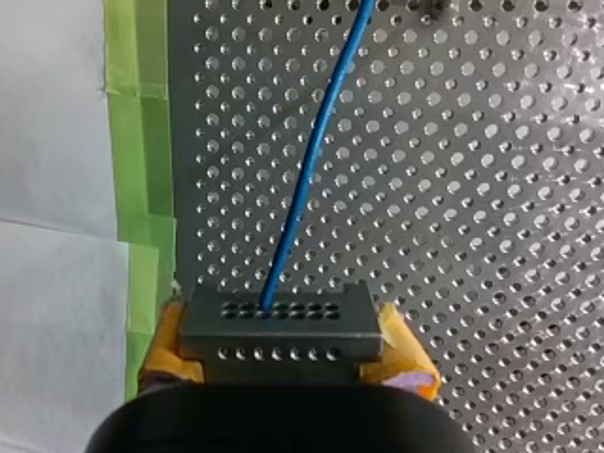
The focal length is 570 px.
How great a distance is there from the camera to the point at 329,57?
405 millimetres

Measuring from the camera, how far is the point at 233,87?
0.420 meters

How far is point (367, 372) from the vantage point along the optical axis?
116 millimetres

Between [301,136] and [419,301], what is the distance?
15.4cm

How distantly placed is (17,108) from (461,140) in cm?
34.7

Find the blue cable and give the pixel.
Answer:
(314, 159)

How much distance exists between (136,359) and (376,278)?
0.736 feet

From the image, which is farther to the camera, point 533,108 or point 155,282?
point 155,282

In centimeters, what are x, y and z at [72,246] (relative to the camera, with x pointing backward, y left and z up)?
(-47.8, 19.6, -1.7)

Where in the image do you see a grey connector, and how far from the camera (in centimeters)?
(280, 327), 11.6 centimeters

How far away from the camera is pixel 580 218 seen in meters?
0.404

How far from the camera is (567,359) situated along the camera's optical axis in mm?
430

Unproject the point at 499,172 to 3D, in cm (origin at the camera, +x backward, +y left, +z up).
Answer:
(-40.8, -13.8, 3.7)

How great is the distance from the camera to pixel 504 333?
1.421ft

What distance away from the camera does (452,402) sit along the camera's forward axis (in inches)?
17.87

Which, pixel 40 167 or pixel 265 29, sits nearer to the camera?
pixel 265 29

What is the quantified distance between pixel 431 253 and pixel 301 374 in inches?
12.86

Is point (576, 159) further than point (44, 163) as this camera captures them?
No

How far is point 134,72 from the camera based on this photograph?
430 mm
